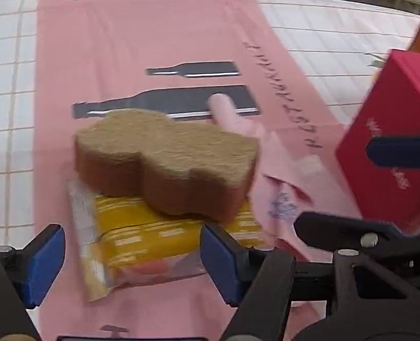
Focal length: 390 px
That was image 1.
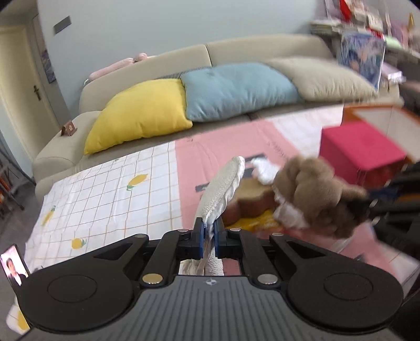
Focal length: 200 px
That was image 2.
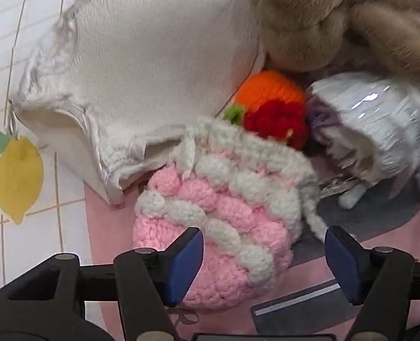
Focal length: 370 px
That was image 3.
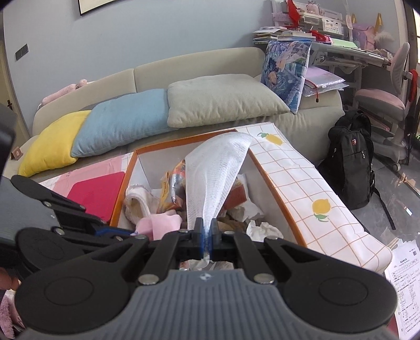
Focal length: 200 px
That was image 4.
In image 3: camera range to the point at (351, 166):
18.1 centimeters.
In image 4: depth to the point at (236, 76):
82.8 centimeters.
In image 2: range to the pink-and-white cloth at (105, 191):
46.5 centimeters.
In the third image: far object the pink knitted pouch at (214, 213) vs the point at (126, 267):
The pink knitted pouch at (214, 213).
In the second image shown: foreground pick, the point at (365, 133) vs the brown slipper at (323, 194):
The brown slipper at (323, 194).
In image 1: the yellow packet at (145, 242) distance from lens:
22.2 centimeters.
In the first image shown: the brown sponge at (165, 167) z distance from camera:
21.5 centimeters.
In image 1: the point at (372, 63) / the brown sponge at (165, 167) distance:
38.8 centimeters.
